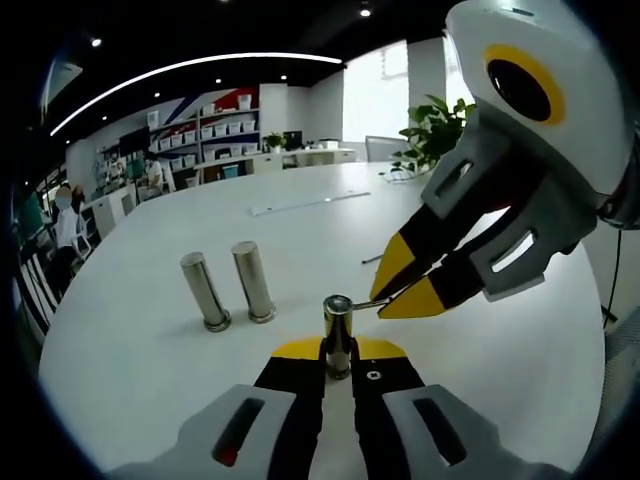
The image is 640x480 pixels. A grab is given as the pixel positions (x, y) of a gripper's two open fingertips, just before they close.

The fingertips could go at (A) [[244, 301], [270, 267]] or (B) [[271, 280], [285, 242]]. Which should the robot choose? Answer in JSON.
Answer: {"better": "A", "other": "finger_hits_object"}

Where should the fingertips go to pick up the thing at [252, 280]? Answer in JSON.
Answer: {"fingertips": [[227, 289], [278, 276]]}

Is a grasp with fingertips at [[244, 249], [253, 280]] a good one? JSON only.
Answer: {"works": false, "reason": "misses"}

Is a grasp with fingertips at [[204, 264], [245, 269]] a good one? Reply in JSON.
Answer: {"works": false, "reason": "misses"}

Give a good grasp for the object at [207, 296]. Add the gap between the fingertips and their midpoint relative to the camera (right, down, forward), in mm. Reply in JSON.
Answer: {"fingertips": [[183, 287], [227, 295]], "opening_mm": 47, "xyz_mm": [-101, 36, 139]}

